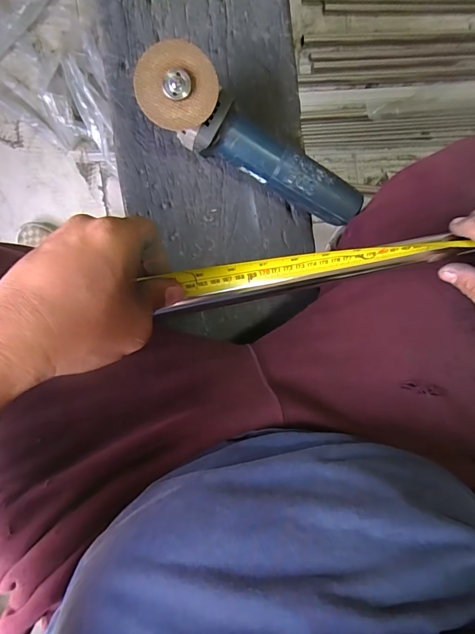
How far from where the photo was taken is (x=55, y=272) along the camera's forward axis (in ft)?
0.72

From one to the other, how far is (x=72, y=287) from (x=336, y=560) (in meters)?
0.22

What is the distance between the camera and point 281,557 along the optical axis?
8.95 inches

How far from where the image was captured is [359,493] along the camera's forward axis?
0.25 metres

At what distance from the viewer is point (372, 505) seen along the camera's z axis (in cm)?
24.6

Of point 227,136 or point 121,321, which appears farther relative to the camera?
point 227,136

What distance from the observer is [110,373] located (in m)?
0.35

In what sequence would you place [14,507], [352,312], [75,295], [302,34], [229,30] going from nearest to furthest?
[75,295] < [14,507] < [352,312] < [229,30] < [302,34]

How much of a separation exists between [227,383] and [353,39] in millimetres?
922

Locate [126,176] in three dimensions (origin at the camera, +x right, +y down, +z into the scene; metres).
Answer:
(-0.143, -0.182, 0.501)

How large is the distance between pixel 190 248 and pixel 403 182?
26.9cm

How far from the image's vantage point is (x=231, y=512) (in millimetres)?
253

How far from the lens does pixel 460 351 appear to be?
35.1cm

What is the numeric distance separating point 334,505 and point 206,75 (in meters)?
0.42

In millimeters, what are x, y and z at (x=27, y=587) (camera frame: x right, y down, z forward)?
(-173, 223, 318)

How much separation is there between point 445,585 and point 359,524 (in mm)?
54

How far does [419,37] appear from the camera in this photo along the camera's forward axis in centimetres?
92.0

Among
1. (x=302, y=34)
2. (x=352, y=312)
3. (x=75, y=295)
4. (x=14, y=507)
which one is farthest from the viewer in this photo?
(x=302, y=34)

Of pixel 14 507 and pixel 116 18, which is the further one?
pixel 116 18

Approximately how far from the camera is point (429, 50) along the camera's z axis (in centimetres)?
93.3

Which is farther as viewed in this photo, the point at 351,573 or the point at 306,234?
the point at 306,234

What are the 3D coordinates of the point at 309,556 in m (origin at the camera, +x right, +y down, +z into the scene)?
(0.042, 0.141, 0.227)

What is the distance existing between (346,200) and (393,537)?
0.37 meters
